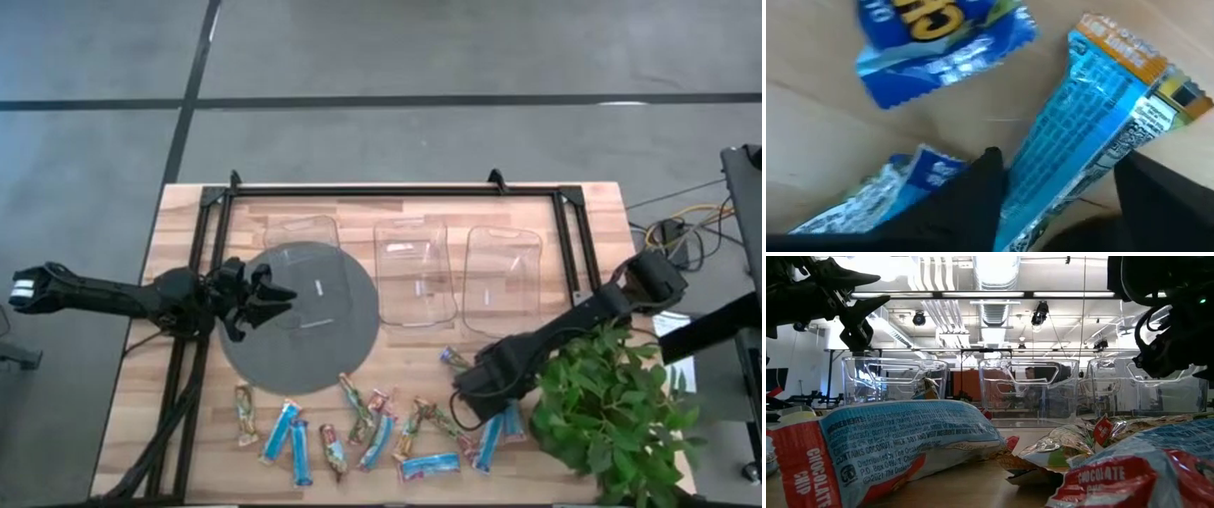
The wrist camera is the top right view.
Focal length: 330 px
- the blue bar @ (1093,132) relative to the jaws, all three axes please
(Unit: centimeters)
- 0.4cm right; 2.0cm up; 1.6cm back
